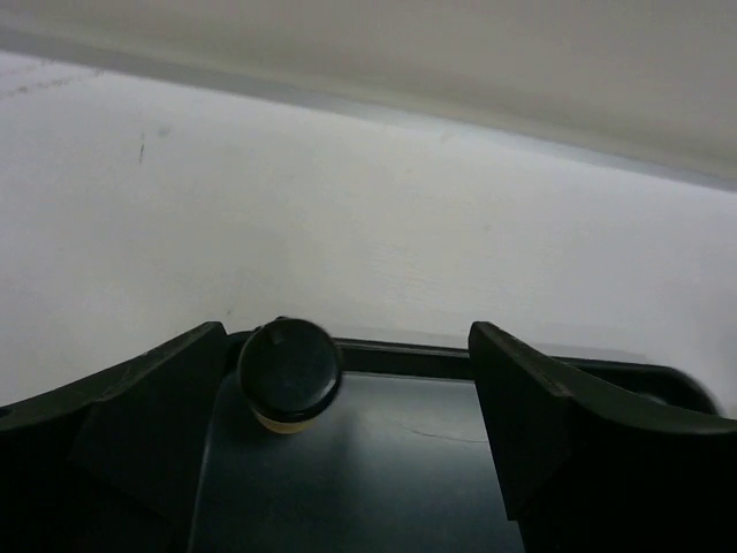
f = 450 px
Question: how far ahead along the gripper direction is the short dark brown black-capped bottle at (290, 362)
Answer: 0.6 cm

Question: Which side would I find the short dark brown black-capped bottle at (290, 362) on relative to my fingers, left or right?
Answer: Left

